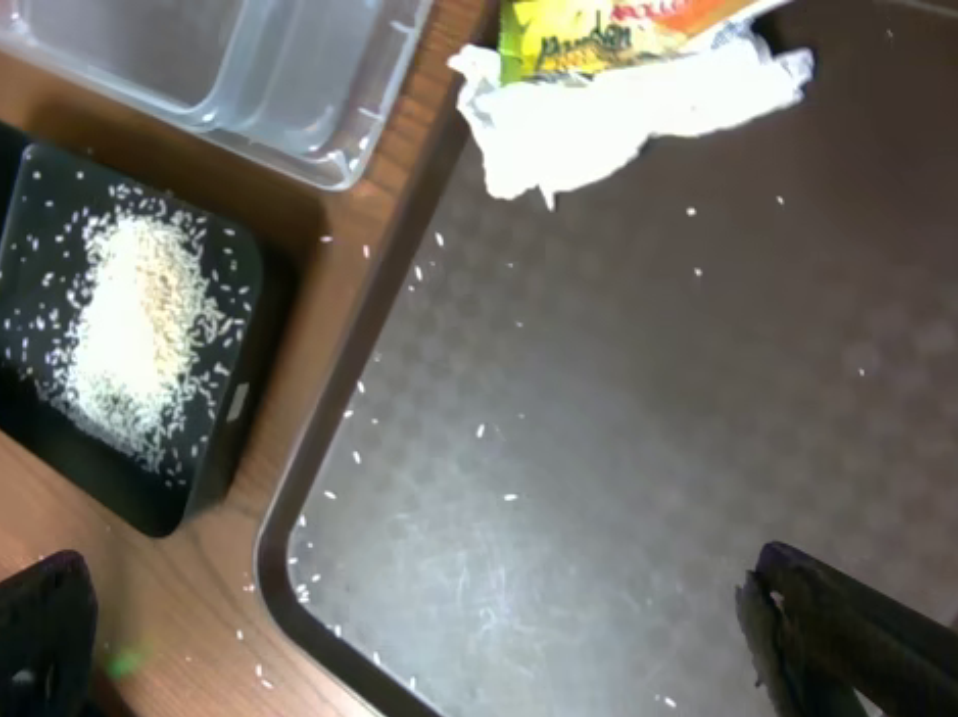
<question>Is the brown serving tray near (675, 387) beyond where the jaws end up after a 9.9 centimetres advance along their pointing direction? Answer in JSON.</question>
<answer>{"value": true}</answer>
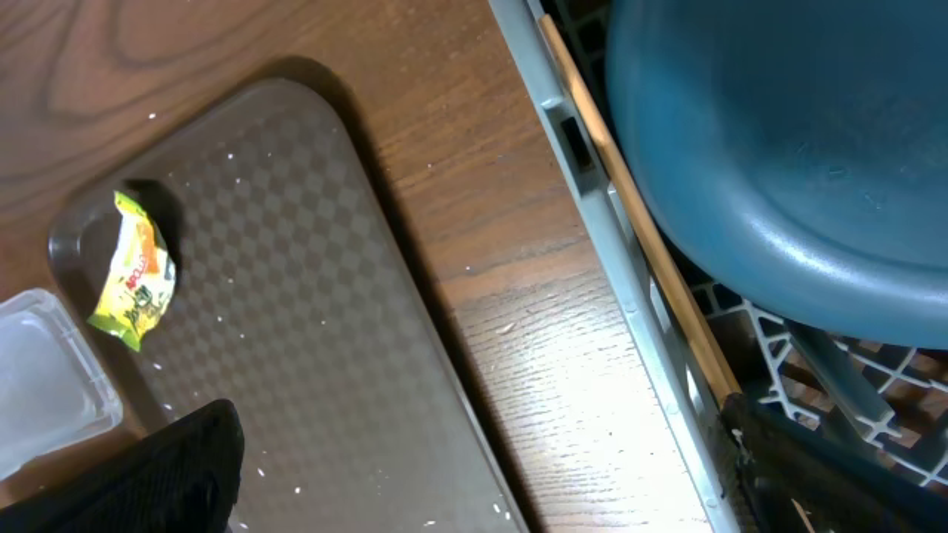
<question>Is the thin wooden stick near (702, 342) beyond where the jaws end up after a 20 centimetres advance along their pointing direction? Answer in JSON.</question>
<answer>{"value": false}</answer>
